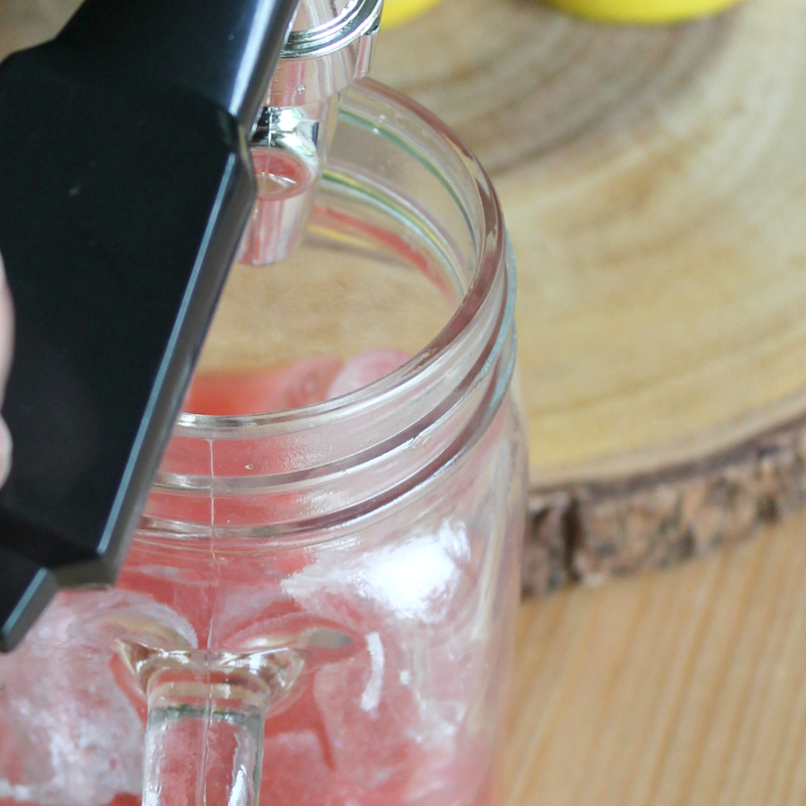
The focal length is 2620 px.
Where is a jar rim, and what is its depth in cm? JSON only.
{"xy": [414, 375], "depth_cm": 34.0}
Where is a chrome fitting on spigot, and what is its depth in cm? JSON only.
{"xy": [313, 79], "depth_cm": 34.6}
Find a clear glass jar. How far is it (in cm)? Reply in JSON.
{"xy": [287, 638], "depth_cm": 35.4}
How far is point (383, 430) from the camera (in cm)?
34.2
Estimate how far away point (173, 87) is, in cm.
29.6
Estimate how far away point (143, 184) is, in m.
0.29
